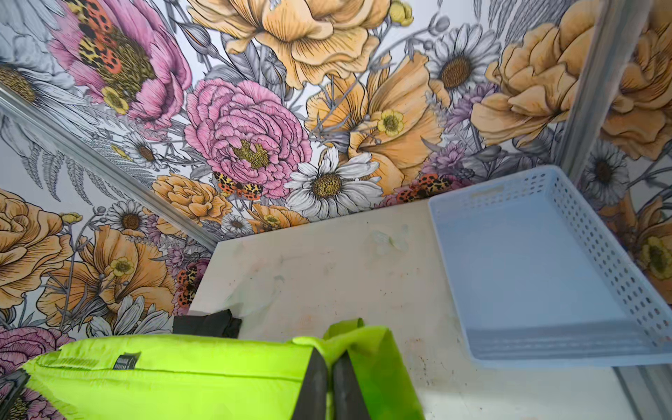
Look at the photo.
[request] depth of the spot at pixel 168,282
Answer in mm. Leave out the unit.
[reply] 863
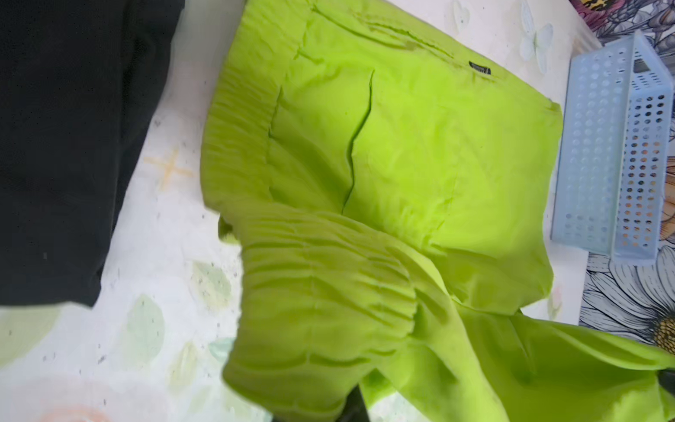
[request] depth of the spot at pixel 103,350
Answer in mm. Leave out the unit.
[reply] 189
